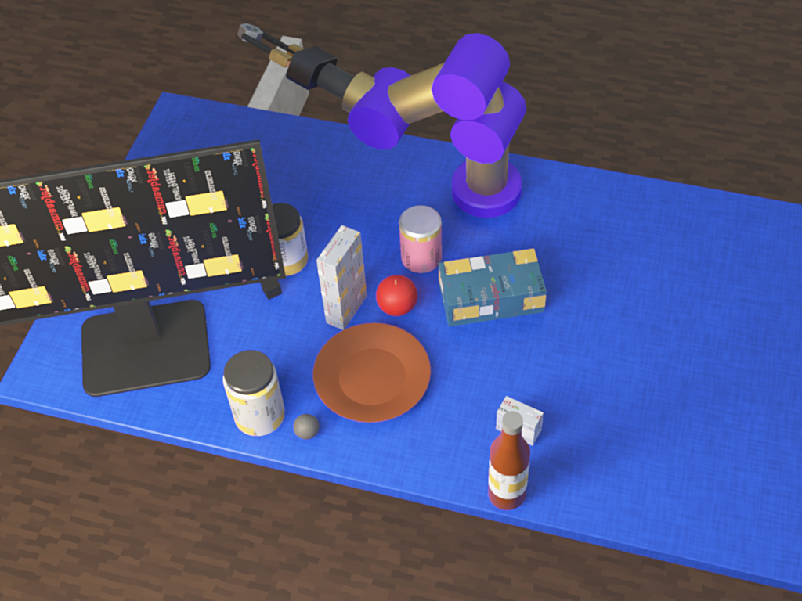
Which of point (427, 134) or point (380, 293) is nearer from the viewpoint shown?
point (380, 293)

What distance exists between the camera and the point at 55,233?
5.830ft

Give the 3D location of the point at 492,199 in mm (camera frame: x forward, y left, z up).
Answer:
(2186, -170, 189)

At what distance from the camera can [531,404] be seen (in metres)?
1.964

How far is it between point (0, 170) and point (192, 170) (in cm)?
204.3

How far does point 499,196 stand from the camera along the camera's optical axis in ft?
7.186

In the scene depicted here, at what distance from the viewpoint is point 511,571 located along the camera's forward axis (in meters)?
2.734

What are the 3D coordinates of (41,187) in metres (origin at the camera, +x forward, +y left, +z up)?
(1.694, 0.519, 0.163)

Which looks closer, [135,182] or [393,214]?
[135,182]

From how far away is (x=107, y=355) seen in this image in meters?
2.042

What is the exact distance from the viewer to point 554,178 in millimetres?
2258

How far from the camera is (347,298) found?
2.023 meters

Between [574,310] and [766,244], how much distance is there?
1.268 feet

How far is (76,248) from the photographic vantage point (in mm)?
1812

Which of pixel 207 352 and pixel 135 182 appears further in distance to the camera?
pixel 207 352

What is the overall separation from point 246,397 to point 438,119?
1.927 metres

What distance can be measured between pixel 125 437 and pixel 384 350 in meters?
1.191
